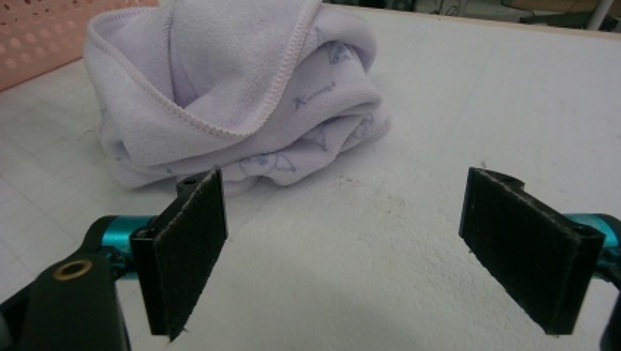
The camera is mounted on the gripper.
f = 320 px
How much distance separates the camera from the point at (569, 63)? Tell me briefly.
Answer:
It's 0.276 m away.
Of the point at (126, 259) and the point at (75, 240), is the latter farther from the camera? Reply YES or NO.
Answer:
YES.
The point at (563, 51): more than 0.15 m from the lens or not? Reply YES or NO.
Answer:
YES.
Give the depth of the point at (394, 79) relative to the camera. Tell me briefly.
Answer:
The camera is 0.281 m from the point at (394, 79).
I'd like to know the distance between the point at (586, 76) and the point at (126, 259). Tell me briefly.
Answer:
Looks like 0.341 m.
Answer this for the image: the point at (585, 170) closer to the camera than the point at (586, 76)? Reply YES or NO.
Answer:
YES.
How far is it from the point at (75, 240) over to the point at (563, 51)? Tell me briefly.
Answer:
~0.414 m
